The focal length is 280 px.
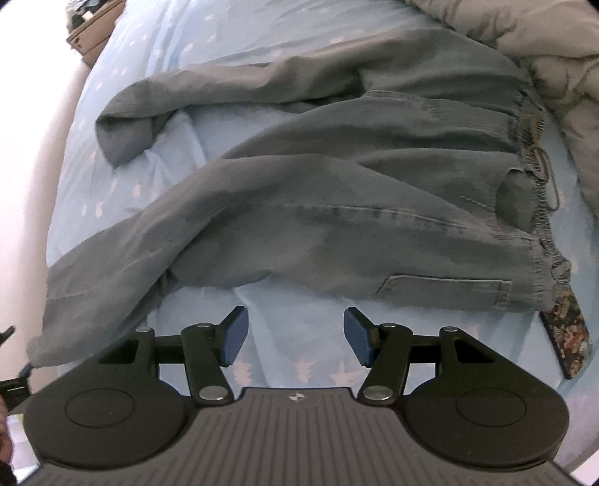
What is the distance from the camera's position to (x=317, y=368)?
28.2 cm

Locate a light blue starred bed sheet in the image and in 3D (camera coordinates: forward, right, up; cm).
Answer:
(300, 337), at (29.1, -0.2, -9.0)

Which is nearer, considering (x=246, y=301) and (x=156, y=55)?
(x=246, y=301)

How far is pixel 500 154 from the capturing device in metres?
0.26

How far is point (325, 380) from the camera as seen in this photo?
27.9cm

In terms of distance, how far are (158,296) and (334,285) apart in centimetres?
22.1

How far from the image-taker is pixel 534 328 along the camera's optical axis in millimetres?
265

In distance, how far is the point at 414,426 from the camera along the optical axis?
0.05m

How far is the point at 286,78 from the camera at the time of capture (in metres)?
0.31

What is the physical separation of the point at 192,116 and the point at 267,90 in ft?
0.43

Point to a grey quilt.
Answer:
(543,45)

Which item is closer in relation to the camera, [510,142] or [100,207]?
[510,142]

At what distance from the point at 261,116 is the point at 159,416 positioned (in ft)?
1.24

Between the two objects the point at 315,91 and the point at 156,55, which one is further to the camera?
the point at 156,55

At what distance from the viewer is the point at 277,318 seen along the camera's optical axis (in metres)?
0.30

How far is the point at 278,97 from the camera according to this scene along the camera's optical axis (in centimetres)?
32.4

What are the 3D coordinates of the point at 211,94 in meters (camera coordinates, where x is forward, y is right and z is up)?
(0.322, -0.124, 0.218)

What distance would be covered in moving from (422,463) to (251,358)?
0.918ft

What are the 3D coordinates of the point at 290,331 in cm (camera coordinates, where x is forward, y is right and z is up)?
(29.4, -1.3, -8.4)
